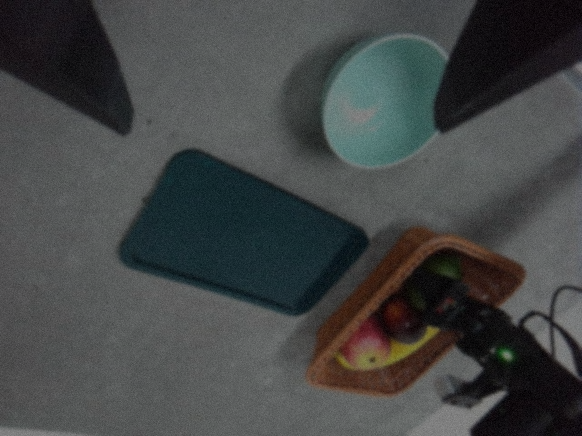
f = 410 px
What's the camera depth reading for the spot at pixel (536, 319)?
72.7 cm.
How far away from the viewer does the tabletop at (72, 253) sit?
44.1 cm.
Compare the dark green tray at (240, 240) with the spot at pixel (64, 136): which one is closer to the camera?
The spot at pixel (64, 136).
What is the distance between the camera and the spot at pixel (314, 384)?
57.3 cm.
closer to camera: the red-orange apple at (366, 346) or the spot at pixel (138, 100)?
The spot at pixel (138, 100).
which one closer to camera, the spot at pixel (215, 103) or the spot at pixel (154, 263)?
The spot at pixel (215, 103).
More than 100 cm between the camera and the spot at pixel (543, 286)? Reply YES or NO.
NO.
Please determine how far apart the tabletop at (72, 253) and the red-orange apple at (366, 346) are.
36.9 cm.
